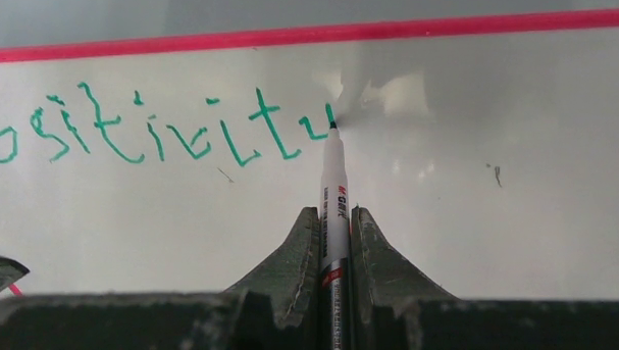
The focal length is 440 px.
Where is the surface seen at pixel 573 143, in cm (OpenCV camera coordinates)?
(11.2, -1.3, 17.8)

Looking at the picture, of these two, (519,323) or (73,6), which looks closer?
(519,323)

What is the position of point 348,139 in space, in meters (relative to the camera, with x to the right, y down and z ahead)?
(0.017, -0.016, 0.194)

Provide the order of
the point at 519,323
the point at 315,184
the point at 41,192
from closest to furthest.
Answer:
the point at 519,323
the point at 315,184
the point at 41,192

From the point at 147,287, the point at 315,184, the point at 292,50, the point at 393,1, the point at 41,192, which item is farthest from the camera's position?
the point at 393,1

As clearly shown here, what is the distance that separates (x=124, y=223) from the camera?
0.840 feet

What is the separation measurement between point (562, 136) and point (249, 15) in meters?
0.345

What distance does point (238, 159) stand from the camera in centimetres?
21.2

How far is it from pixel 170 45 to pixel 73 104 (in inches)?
2.45

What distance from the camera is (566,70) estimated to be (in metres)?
0.160

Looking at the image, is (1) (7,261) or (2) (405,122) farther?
(1) (7,261)

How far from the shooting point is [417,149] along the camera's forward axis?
19.2 cm

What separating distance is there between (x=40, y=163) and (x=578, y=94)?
0.257 meters

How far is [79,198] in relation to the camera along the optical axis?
0.249m

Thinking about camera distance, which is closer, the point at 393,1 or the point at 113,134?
the point at 113,134

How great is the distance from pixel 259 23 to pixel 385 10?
0.126m

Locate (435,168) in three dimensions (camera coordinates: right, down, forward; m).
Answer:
(0.058, -0.003, 0.196)

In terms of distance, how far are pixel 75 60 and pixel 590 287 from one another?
27.6 centimetres

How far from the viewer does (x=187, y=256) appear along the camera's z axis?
10.47 inches

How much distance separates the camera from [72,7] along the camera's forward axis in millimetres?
492

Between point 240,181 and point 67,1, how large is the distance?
40.8cm

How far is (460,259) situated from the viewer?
0.228 meters

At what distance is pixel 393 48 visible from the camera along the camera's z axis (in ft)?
0.545
